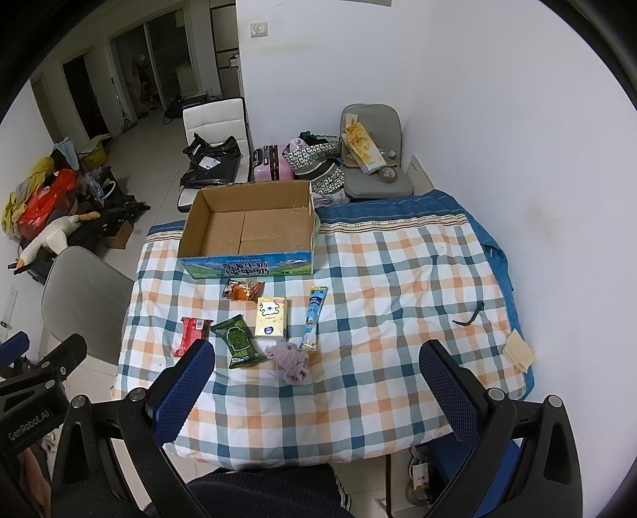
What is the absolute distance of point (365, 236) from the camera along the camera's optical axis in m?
0.69

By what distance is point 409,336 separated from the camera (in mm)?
550

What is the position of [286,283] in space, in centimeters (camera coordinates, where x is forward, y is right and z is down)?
(60.9, -7.6, 3.2)

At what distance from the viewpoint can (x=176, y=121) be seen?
277.0 centimetres

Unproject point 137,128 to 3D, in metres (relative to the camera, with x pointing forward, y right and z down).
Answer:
(2.843, -3.094, -2.458)

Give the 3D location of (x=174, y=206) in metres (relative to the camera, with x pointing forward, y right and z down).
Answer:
(1.771, -1.197, -0.538)

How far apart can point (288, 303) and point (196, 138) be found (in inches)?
48.30

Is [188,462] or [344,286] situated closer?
[344,286]

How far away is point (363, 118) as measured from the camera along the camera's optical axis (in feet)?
4.03

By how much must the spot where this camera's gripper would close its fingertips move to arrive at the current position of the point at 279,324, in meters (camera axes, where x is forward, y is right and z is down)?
(0.384, -0.081, 0.080)

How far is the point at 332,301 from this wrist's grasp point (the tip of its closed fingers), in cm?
45.7

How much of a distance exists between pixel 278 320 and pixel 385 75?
138.2 centimetres

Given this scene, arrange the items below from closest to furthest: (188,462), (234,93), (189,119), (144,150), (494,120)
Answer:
(494,120) → (188,462) → (189,119) → (144,150) → (234,93)

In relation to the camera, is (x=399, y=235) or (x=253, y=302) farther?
(x=399, y=235)

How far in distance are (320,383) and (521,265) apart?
675mm

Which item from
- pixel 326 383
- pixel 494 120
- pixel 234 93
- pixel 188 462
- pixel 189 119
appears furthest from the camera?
pixel 234 93

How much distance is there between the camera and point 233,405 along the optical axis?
1.426ft

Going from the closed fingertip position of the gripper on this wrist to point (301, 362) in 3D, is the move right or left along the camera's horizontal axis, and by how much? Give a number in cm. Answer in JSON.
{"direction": "left", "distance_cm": 3.4}

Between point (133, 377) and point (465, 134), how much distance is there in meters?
1.36

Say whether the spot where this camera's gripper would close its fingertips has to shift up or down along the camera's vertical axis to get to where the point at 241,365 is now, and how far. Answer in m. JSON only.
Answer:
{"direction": "down", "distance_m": 0.165}

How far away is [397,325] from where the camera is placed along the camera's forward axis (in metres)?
0.56

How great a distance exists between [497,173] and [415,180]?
0.69 meters

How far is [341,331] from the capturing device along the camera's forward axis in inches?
21.47

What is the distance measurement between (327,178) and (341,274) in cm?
84.1

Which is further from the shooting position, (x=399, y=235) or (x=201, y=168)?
(x=201, y=168)

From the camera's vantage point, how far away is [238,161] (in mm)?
1347

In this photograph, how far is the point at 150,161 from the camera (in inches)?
86.16
